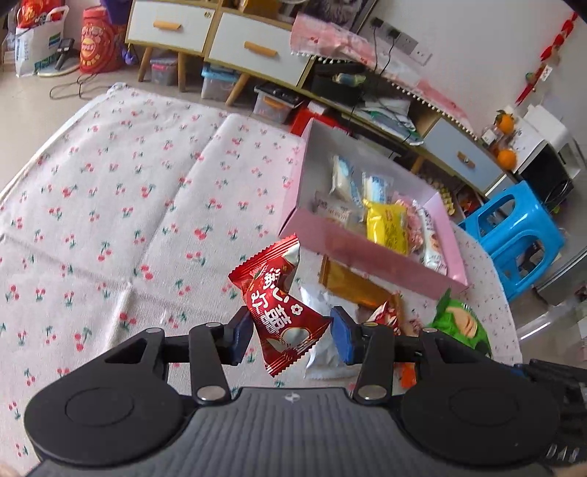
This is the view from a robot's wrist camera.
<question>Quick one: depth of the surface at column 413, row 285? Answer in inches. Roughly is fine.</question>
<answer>12 in</answer>
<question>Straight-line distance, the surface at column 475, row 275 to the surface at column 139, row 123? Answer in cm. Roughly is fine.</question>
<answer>57 cm</answer>
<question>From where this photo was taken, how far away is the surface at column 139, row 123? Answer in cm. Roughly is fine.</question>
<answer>28 cm</answer>
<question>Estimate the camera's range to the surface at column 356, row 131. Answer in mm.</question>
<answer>988 mm</answer>
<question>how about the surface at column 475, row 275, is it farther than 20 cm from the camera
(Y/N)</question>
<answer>Y</answer>
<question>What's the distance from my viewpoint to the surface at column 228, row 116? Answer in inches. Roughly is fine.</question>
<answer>14 in</answer>
